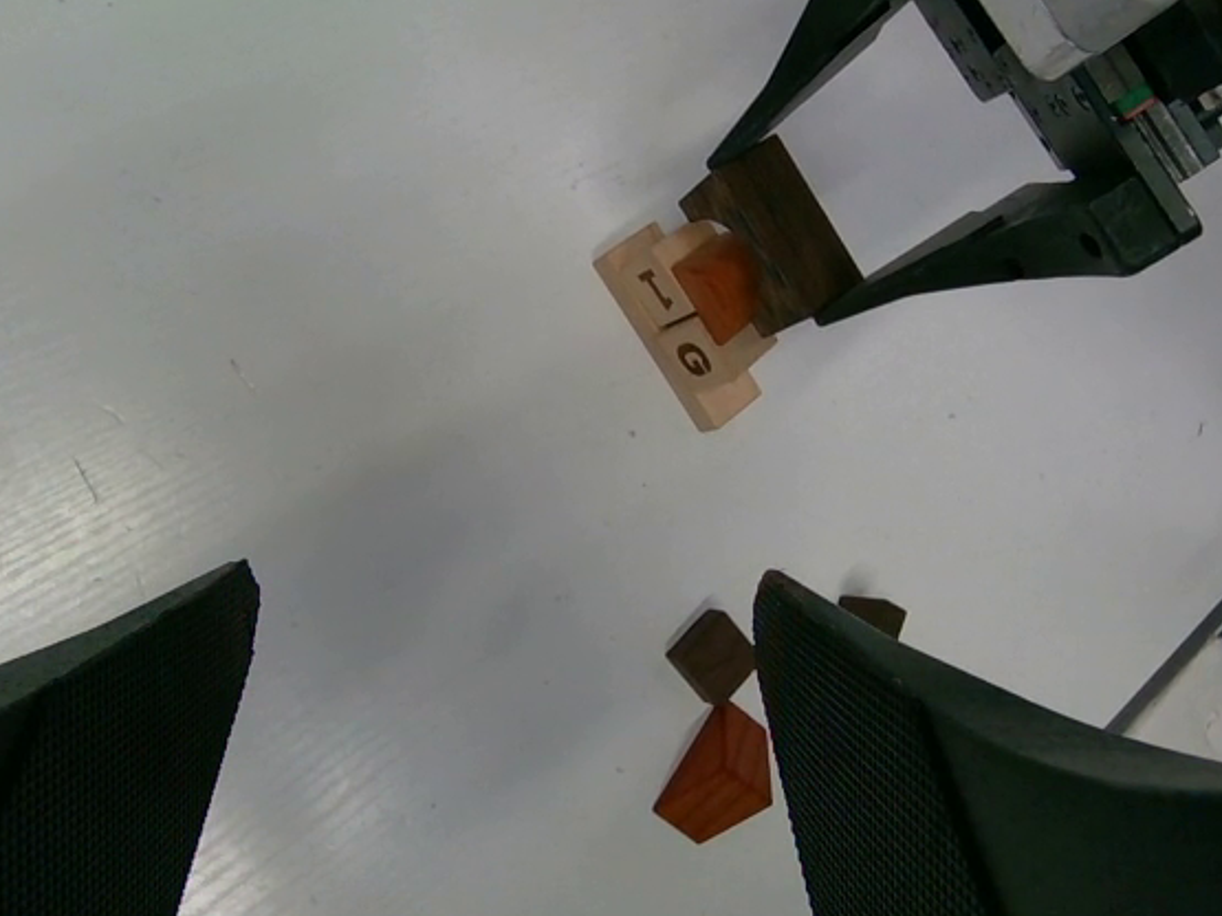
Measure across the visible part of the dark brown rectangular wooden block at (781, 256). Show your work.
Real span: about 5.8 cm
Endpoints: (725, 165), (816, 311)
Span in the image = sqrt((816 - 725)^2 + (311 - 165)^2) = 172 px
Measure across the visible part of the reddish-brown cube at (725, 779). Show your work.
Real span: about 3.9 cm
Endpoints: (684, 755), (769, 806)
Span in the image = sqrt((769 - 684)^2 + (806 - 755)^2) = 99 px
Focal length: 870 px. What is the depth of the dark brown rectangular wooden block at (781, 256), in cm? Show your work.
Depth = focal length * real span / span in the image = 870 * 5.8 / 172 = 29.3 cm
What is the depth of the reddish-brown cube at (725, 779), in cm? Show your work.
Depth = focal length * real span / span in the image = 870 * 3.9 / 99 = 34.3 cm
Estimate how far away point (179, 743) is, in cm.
11.9
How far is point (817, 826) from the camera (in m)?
0.114
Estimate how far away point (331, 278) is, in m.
0.332
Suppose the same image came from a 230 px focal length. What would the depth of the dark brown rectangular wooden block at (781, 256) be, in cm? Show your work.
Depth = focal length * real span / span in the image = 230 * 5.8 / 172 = 7.8 cm
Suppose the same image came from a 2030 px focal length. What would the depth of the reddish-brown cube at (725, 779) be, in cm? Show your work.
Depth = focal length * real span / span in the image = 2030 * 3.9 / 99 = 80.0 cm
